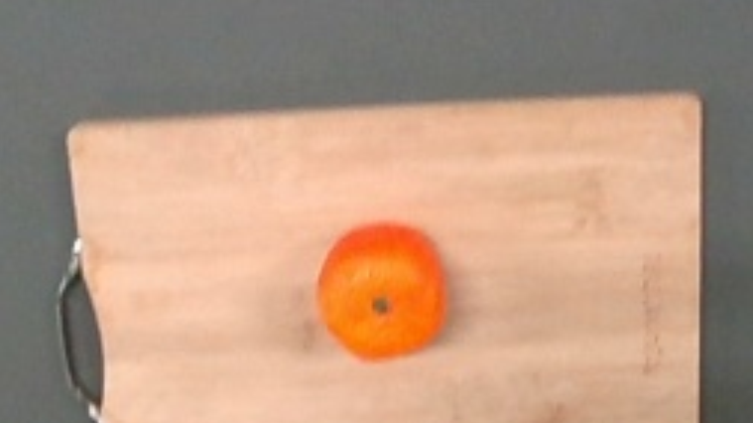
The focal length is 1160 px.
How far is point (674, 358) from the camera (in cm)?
63.5
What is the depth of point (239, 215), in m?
0.611
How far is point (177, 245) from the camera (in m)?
0.614
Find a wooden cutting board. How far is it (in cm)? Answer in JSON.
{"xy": [552, 406], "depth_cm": 64.1}
